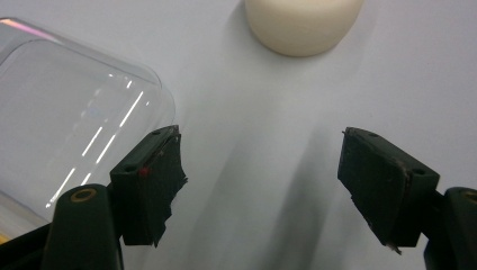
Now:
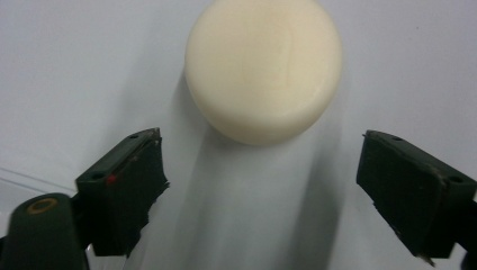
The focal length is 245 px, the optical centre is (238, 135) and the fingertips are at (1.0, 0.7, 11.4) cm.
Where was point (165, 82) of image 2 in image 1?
[224, 7]
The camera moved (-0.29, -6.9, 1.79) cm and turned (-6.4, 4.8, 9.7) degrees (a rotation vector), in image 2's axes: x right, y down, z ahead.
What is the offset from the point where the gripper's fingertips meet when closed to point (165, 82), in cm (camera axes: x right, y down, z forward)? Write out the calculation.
Match in image 1: (224, 7)
Lens distortion: small
Corrected for the turn = (224, 7) rotated by (6.4, -4.8, -9.7) degrees = (176, -25)
Shift in y = -25 - 82 = -107 px
Pixels from centre = -25 - 135 = -160 px
Depth = (focal length × move down - pixels from centre × move ahead) / shift = (245 × (-6.9) - (-160) × 1.79) / (-107) = (-1690.5 - (-286.4)) / (-107) = -1404.1 / (-107) = 13.1 cm
Right of the camera = (x - centre x) × depth / focal length = (165 - 238) × 13.1 / 245 = -3.9 cm
Down from the camera = (y - centre y) × depth / focal length = (82 - 135) × 13.1 / 245 = -2.8 cm
From the fingertips = (right, down, depth) - fingertips = (-3.9, -2.8, 13.1) - (1.0, 0.7, 11.4) = (-4.9, -3.5, 1.7) cm
Between the fingers? no
